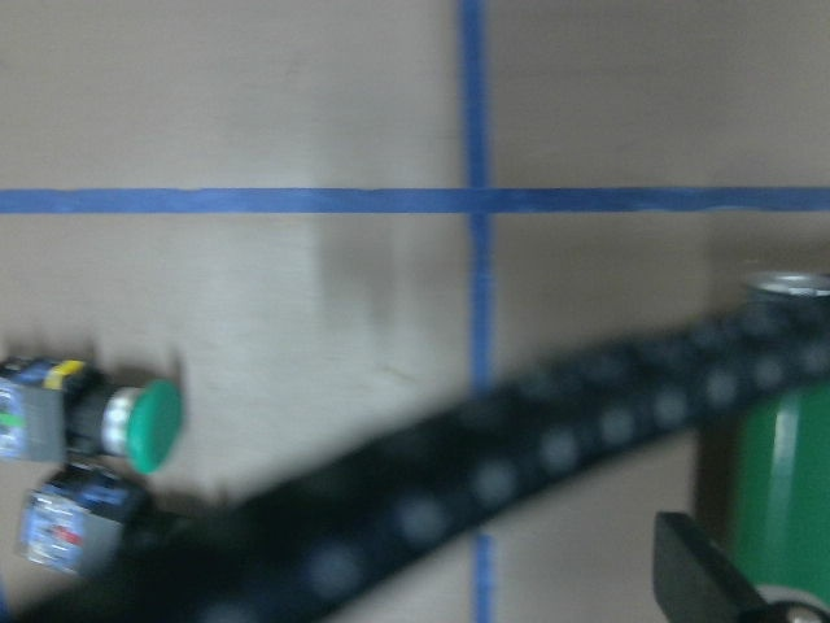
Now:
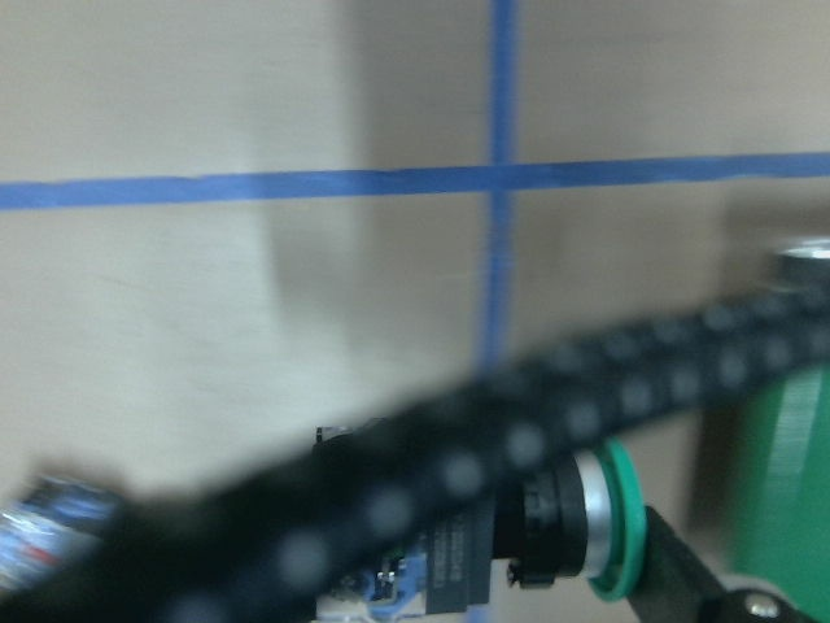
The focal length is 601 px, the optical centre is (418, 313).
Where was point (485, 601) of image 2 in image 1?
on the gripper
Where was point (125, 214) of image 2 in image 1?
[288, 218]
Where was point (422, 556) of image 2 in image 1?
moved
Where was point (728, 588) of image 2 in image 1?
on the gripper
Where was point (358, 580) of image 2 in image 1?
moved
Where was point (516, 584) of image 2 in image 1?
on the gripper
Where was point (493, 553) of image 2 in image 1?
on the gripper
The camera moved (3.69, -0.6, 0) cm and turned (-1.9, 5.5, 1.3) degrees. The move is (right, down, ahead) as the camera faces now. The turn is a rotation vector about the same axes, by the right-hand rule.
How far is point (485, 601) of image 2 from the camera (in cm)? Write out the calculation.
Same point in image 1: it moves with the camera, so can't triangulate
Depth by eye ≈ 12.5 cm
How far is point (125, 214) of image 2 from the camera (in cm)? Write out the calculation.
Same point in image 1: (288, 218)
Lens distortion: small
Corrected for the turn = (288, 218) rotated by (1.9, -5.5, -1.3) degrees = (223, 198)
Parallax in x = 223 − 125 = 98 px
Pixels from centre = 223 − 418 = -195 px
Depth = (focal length × move right − pixels from centre × move ahead) / parallax = (601 × 3.69 − (-195) × 0) / 98 = (2217.69 − 0) / 98 = 2217.69 / 98 = 22.6 cm
